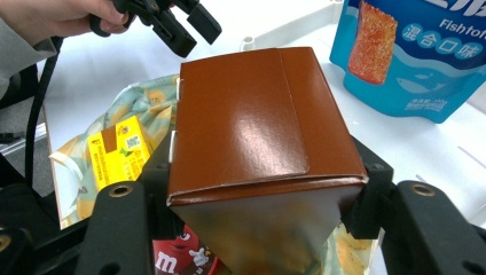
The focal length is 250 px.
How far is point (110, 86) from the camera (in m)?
0.379
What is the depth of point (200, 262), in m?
0.167
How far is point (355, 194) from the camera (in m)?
0.073
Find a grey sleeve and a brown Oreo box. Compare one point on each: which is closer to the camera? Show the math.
Grey sleeve: pixel (21, 55), depth ≈ 29.9 cm
Brown Oreo box: pixel (268, 178), depth ≈ 6.9 cm
Compare the depths: 6.9 < 29.9
Answer: brown Oreo box
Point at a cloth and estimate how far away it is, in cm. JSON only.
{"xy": [146, 100], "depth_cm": 29.0}
